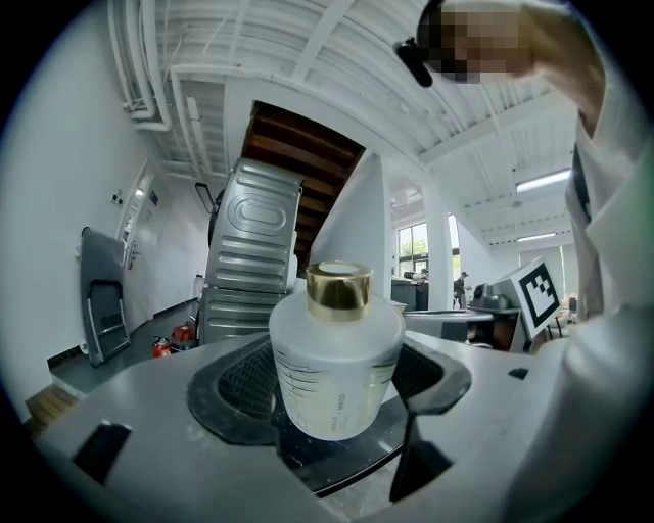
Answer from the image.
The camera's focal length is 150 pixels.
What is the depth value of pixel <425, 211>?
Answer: 1.82 meters
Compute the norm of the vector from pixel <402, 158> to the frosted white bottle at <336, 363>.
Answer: 2.00 meters
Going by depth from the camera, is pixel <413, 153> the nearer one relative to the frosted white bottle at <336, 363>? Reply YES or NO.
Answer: NO
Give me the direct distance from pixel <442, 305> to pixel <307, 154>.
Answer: 2.30 meters
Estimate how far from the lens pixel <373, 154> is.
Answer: 1.58 meters
